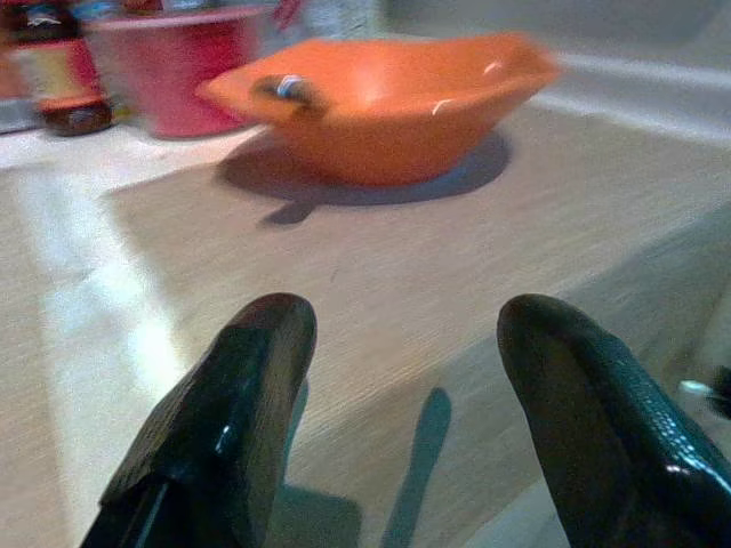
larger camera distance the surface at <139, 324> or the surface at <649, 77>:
surface at <649, 77>
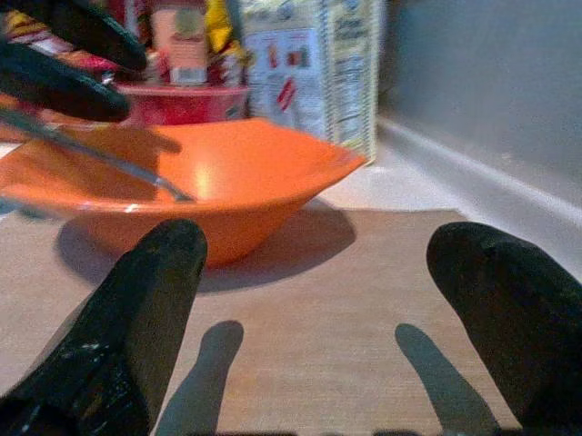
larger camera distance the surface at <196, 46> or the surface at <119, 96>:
surface at <196, 46>
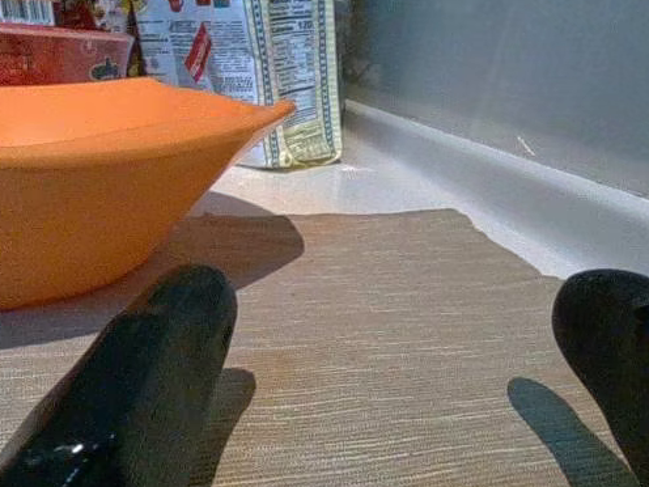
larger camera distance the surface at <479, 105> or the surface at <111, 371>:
surface at <479, 105>
